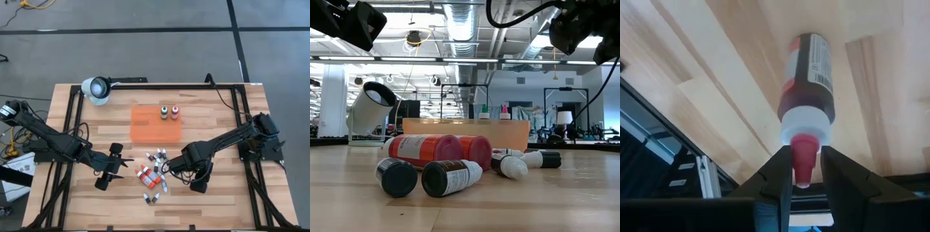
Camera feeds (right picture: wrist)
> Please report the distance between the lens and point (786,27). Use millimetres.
168 mm.
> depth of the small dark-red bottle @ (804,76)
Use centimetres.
12.5 cm.
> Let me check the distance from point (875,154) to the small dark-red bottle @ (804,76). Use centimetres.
18.7 cm.
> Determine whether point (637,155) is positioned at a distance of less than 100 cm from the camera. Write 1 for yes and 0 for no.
0
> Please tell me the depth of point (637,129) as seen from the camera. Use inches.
77.5 in.
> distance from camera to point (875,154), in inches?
10.2 in.
